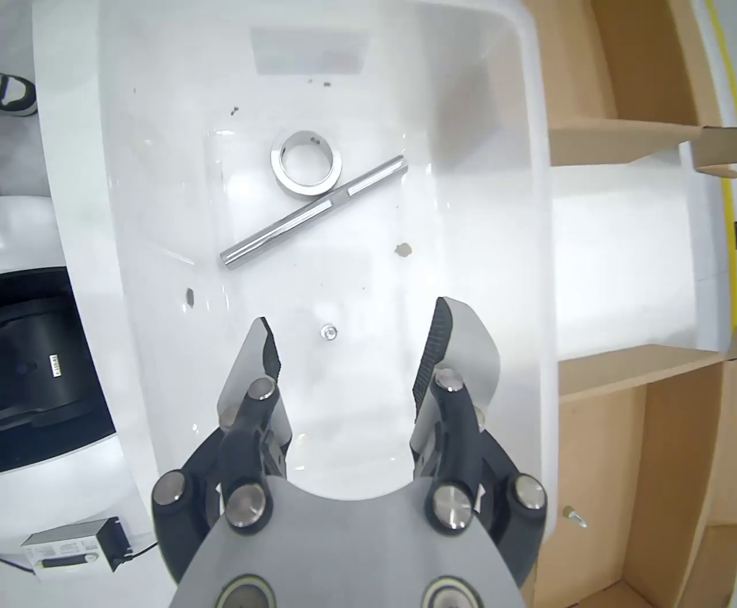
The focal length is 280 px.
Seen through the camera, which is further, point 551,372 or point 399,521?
point 551,372

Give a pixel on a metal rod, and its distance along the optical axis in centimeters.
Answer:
[312,213], 20.9 centimeters

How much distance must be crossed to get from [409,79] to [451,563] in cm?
22.2

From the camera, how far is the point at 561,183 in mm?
251

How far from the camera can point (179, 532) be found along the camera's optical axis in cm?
6.1

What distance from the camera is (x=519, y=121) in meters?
0.13

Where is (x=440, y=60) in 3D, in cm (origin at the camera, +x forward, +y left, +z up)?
(14.9, -4.5, 13.5)

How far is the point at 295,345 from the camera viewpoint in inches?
8.51

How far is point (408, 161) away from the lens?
22.3 centimetres

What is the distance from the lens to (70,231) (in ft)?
0.59

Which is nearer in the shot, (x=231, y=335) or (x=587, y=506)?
(x=231, y=335)

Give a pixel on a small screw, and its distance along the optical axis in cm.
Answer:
(329, 331), 22.1 cm

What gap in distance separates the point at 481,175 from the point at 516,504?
0.17m

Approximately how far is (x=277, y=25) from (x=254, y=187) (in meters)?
0.10

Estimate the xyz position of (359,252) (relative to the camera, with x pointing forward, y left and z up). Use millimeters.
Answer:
(221, 2, 36)

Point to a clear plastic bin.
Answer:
(535, 172)

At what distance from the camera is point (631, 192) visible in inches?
10.55

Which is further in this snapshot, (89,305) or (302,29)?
(89,305)

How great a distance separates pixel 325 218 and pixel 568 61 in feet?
0.93

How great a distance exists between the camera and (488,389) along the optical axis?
0.297 ft

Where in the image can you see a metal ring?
[305,162]
